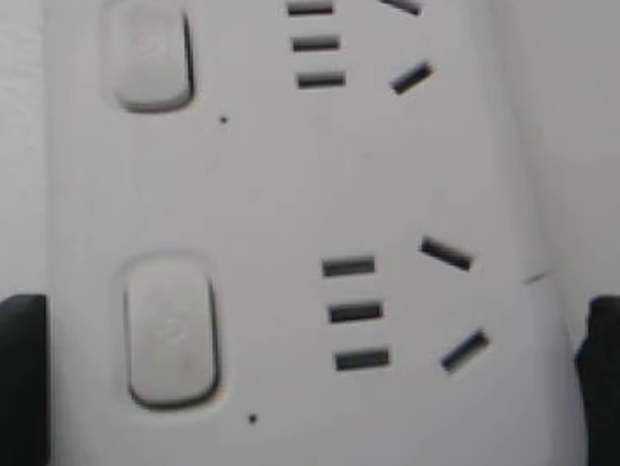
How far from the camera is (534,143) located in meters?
0.161

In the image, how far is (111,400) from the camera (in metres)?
0.111

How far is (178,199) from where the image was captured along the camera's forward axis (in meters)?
0.119

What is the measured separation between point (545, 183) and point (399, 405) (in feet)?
0.206

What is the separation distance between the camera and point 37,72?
0.508ft

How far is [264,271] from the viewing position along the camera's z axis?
4.61 inches

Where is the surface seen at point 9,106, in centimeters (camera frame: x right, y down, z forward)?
(-5.3, -2.2, 15.3)

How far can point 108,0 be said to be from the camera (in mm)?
126

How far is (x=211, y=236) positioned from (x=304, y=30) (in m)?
0.035

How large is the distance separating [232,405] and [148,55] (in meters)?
0.051

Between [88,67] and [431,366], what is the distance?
0.209 ft

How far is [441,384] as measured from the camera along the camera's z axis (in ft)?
0.381

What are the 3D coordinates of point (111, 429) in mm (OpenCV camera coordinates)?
(-25, 24, 110)

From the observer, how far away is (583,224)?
6.18 inches

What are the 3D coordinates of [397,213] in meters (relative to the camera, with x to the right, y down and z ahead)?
(0.012, -0.003, 0.122)

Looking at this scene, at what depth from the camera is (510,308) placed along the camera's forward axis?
120mm
